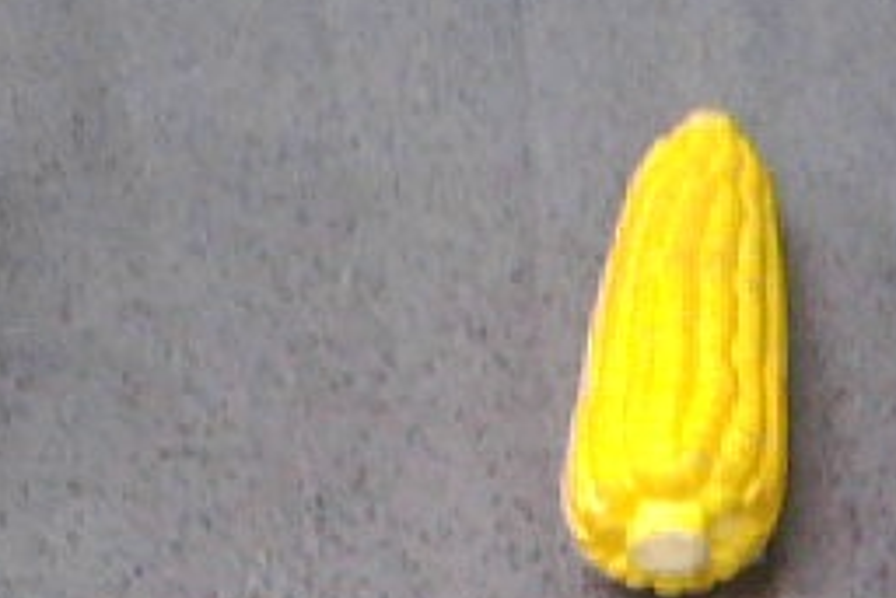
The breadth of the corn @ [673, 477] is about 4.9 cm.
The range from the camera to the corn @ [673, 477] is 37.1 cm.
